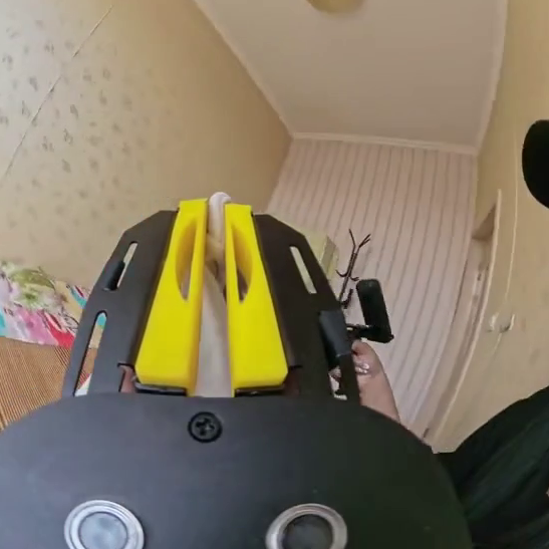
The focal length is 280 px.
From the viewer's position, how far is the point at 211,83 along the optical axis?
2018mm

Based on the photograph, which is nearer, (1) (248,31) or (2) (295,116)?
(1) (248,31)

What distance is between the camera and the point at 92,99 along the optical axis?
128.4 cm

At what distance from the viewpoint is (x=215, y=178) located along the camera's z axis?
2451 millimetres

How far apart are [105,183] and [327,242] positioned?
2024 mm

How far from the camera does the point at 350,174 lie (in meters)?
3.069

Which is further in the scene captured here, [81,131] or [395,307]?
[395,307]

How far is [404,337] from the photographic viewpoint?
2587 mm

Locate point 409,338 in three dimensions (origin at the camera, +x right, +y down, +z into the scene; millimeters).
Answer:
(1270, 636, 2573)

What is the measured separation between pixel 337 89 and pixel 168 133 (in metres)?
1.727

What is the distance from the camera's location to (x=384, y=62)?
6.263ft

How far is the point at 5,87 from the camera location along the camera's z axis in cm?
82.2

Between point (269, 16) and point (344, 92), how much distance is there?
107.0cm

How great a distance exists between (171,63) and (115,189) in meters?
1.060

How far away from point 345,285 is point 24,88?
9.664 feet

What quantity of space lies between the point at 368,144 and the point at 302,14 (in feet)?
5.745

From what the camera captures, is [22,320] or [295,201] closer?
[22,320]

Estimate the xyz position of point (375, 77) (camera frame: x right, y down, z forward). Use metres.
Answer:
(1.007, -1.684, 2.107)

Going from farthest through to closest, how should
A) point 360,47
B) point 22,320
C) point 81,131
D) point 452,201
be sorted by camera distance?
point 452,201
point 360,47
point 81,131
point 22,320

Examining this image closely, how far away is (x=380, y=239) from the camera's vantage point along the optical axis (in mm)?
2833

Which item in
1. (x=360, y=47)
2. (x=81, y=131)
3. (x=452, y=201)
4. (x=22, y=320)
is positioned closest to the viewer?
(x=22, y=320)

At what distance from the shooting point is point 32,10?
701 millimetres

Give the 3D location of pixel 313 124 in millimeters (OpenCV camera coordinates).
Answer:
(519, -1718, 3050)
